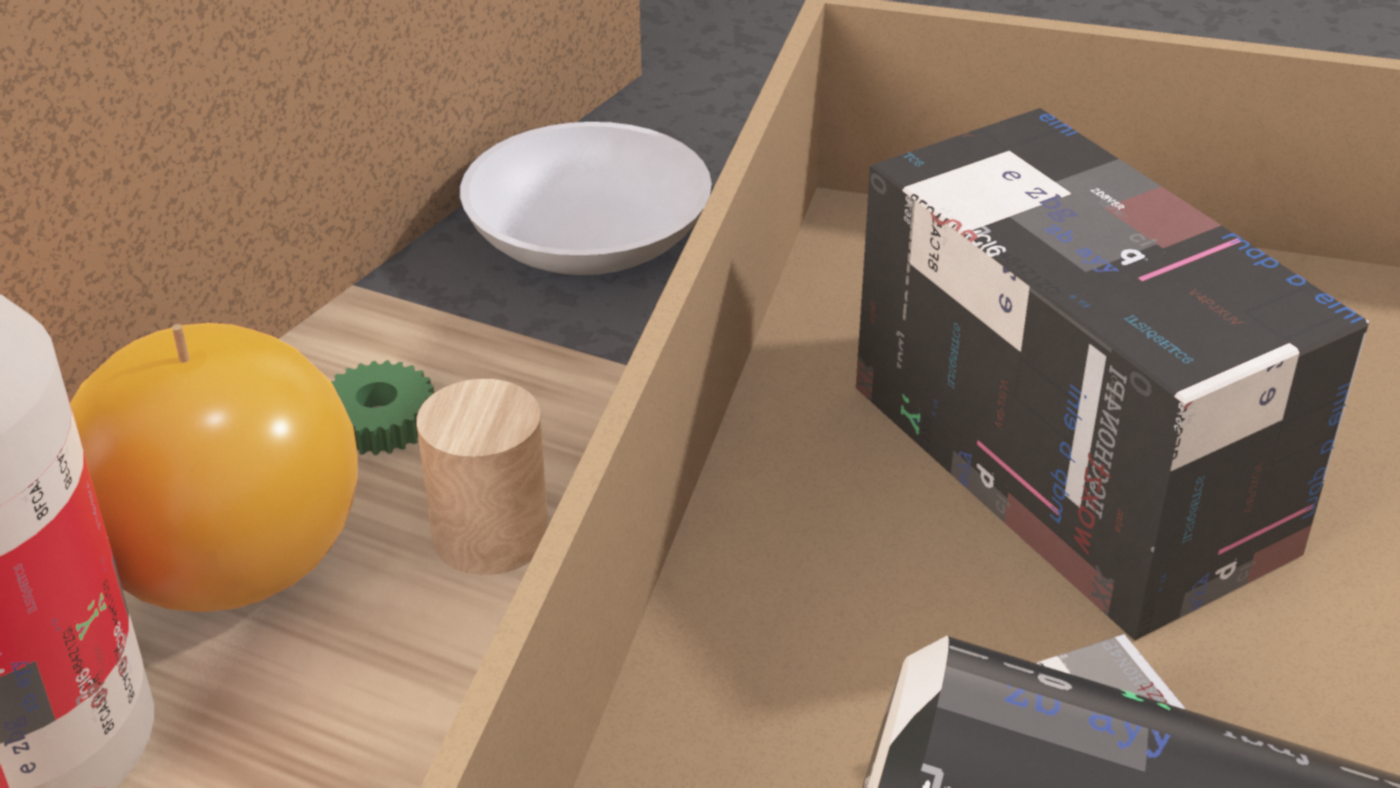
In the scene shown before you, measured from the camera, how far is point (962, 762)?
1.020ft

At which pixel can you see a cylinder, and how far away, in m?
(483, 475), 0.472 m

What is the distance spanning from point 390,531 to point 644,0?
342 millimetres

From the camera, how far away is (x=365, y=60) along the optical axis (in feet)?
1.871

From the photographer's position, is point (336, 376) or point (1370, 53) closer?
point (336, 376)

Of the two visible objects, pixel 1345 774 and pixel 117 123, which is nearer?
pixel 1345 774

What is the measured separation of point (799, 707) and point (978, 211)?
14.1cm

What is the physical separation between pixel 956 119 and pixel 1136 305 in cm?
18.1

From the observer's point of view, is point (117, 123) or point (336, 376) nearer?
point (117, 123)

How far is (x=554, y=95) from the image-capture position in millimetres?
669

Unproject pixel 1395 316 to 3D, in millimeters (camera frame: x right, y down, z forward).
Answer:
(225, -25, 583)

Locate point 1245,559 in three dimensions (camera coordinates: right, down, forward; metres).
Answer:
(0.145, 0.044, 0.477)

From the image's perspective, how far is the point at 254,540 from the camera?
0.447 m

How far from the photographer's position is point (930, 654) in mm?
334

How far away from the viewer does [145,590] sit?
0.455 m

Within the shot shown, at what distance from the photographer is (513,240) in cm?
58.7

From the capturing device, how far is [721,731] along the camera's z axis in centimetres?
44.6

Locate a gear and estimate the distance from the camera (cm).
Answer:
(388, 393), 54.9 cm

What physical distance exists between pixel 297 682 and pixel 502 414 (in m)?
0.087
